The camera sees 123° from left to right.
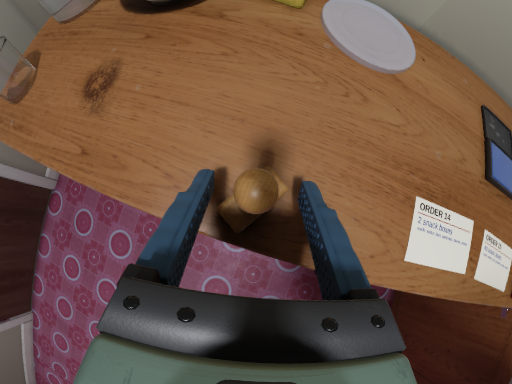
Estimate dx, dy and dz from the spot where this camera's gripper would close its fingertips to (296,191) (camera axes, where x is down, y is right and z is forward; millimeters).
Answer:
(4, 38, 61)

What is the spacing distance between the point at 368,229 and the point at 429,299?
0.82 meters

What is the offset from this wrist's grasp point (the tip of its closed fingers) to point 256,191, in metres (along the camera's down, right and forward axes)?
(0.004, 0.000, -0.019)

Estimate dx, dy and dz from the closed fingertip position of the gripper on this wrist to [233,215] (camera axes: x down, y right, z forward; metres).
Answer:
(0.025, -0.020, 0.038)

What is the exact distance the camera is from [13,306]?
706 mm

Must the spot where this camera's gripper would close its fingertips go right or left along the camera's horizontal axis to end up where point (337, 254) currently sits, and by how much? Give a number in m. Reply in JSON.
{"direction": "right", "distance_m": 0.034}

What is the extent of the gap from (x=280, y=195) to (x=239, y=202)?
0.06 meters

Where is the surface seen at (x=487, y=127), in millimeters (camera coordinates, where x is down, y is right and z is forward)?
(-111, 399, 262)

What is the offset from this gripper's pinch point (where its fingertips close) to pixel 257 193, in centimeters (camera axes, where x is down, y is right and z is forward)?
(0.5, 0.0, -1.8)

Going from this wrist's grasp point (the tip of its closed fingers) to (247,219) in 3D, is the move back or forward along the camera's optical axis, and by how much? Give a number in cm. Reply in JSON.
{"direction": "forward", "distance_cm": 3.8}

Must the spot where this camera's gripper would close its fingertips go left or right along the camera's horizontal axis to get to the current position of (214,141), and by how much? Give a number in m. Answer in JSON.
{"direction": "left", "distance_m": 0.042}

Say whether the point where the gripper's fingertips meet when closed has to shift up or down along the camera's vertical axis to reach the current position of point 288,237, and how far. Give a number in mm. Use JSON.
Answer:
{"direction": "down", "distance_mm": 48}

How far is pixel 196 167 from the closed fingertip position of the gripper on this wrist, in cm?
8.6

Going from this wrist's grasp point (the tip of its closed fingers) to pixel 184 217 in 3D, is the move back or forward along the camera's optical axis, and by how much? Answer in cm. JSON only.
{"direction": "back", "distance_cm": 6.1}

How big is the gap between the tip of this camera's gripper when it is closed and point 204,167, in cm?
8.1

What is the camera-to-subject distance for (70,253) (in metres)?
0.94

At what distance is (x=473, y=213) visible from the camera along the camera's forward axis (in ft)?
0.79

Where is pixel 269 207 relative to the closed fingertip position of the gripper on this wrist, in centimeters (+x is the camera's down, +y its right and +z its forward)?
(1.5, 0.8, -1.0)

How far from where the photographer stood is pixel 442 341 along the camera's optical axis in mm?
546

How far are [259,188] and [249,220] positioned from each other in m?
0.06
